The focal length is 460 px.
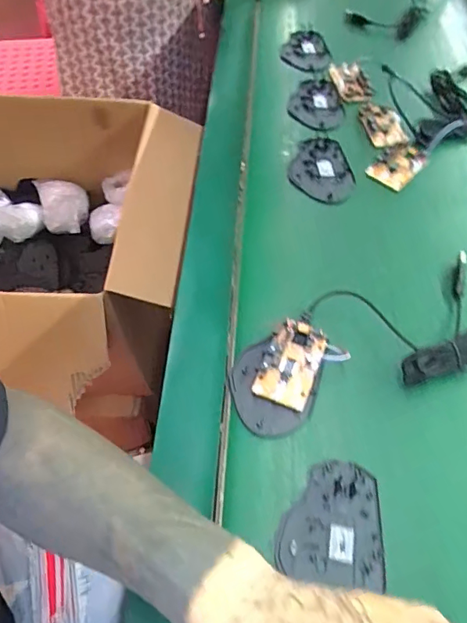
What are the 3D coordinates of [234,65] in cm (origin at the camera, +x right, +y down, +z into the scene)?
(0.1, -36.6, 68.4)

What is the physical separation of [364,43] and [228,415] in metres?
0.72

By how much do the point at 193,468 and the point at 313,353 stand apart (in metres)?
0.14

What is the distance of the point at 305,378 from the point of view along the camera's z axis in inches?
15.26

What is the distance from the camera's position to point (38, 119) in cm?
79.9

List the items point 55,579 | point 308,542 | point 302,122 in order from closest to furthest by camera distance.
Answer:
point 308,542, point 55,579, point 302,122

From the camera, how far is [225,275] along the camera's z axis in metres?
0.44

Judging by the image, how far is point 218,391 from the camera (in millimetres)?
389

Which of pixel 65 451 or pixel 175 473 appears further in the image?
pixel 175 473

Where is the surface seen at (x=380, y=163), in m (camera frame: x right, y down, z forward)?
(0.178, -0.179, 0.556)

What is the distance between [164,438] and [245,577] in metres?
0.14

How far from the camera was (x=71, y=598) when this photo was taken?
1.408 ft

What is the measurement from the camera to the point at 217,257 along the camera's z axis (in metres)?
0.44

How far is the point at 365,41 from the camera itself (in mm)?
792

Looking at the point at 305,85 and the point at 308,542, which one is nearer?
the point at 308,542

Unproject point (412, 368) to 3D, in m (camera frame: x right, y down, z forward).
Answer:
(0.151, 0.048, 0.389)

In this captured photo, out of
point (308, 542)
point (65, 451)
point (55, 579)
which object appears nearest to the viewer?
point (65, 451)

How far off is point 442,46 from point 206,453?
31.90 inches

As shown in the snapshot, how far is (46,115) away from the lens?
0.79 m

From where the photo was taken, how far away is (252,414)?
0.38 metres

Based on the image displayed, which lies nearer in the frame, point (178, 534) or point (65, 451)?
point (178, 534)

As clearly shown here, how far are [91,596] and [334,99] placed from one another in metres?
0.67

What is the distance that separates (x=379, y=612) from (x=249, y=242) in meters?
0.43
